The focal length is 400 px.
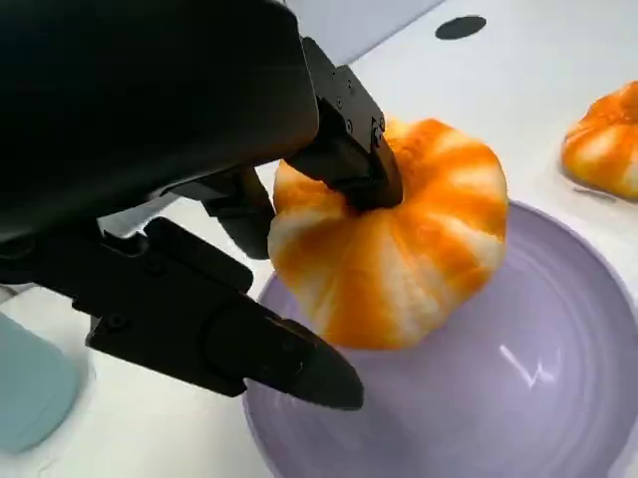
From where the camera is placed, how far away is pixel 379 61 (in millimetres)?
446

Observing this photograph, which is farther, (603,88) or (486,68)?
(486,68)

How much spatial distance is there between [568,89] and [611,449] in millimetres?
277

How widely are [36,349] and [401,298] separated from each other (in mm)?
255

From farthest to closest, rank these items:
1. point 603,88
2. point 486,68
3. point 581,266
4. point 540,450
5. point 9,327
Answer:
point 486,68
point 603,88
point 9,327
point 581,266
point 540,450

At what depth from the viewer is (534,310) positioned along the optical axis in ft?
0.671

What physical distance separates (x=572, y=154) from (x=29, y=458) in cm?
41.3

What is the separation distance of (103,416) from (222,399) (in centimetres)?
9.2

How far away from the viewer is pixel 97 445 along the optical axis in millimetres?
251

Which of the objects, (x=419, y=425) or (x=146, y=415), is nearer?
(x=419, y=425)

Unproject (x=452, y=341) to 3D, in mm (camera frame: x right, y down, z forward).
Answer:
(70, 55, 214)

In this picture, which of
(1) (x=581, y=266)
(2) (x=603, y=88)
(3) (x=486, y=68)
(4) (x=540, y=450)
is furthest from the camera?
(3) (x=486, y=68)

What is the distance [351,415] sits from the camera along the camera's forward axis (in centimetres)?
20.7

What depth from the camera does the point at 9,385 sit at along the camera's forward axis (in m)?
0.237

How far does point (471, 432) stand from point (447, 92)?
0.299 m

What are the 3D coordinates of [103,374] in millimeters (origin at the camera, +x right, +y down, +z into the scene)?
(-163, 100, 287)

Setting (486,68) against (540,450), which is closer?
(540,450)

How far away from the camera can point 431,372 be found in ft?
0.680

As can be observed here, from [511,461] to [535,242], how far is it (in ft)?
0.375

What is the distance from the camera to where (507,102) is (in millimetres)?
330

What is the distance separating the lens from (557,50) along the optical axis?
1.156ft

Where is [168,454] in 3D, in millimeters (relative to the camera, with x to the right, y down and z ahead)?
(-92, 128, 231)

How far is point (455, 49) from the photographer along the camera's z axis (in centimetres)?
41.0
